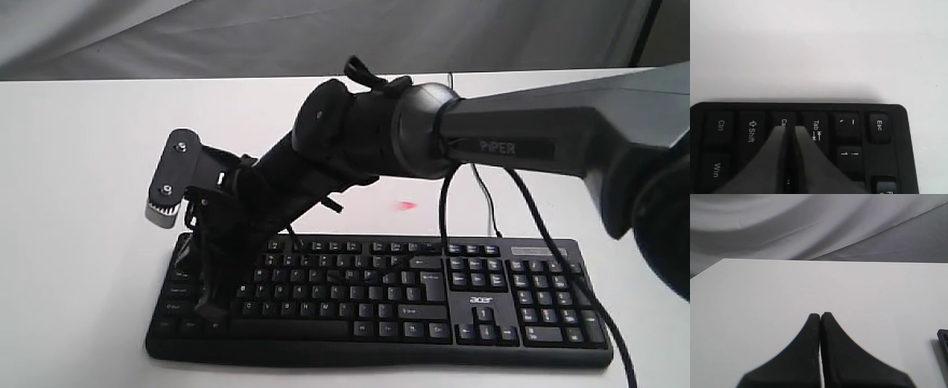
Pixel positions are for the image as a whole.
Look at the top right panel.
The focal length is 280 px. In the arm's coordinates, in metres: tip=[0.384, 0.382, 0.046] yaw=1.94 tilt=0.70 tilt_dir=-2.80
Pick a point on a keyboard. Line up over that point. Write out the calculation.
Keyboard: pixel (720, 126)
Spot straight below the gripper: (783, 168)
Offset right in the picture: about -0.039 m
Offset up in the picture: about 0.021 m
Picture right, in the arm's axes = (cos(yaw), sin(yaw)) = (cos(1.94), sin(1.94)) = (-0.361, 0.933)
Picture up, in the arm's axes = (-sin(yaw), cos(yaw)) = (-0.933, -0.361)
Move = offset right * picture right + offset up * picture up = -0.039 * (-0.361, 0.933) + 0.021 * (-0.933, -0.361) = (-0.006, -0.044) m
Goal = tip + move = (0.384, 0.382) + (-0.006, -0.044) = (0.378, 0.338) m
Distance to move = sqrt((-0.006)^2 + (-0.044)^2) = 0.044 m
Already lined up (within 0.02 m)? 0.044 >= 0.02, so no
